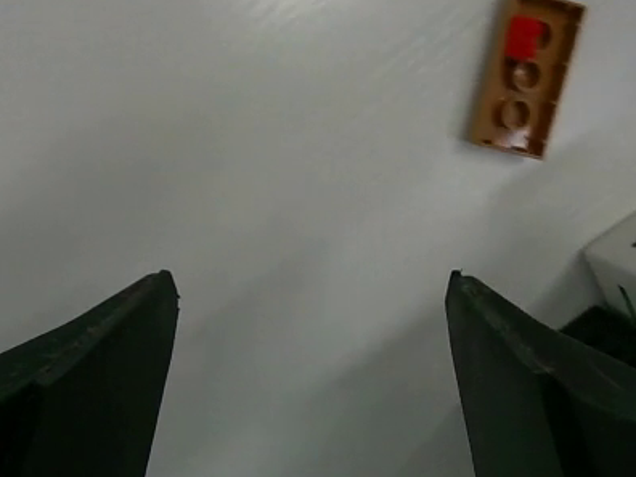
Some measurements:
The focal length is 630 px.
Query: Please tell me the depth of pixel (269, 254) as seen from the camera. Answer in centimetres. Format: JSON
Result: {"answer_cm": 26.1}
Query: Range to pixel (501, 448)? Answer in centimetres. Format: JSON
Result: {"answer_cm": 10.4}
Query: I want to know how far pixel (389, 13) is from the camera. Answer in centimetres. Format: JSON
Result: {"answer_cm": 24.3}
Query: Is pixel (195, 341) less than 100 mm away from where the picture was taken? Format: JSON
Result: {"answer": false}
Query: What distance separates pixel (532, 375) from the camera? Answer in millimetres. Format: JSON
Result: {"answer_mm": 87}
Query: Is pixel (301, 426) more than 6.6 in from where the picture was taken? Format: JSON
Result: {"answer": true}
